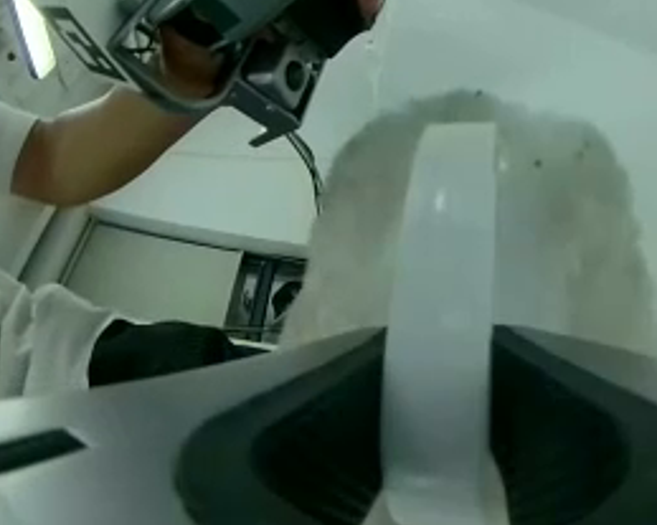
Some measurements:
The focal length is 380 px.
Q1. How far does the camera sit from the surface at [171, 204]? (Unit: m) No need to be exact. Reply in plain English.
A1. 2.9 metres from the camera.

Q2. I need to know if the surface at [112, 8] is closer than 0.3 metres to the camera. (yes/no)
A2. yes

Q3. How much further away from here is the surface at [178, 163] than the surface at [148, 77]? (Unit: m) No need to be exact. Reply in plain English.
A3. Just about 2.8 metres.

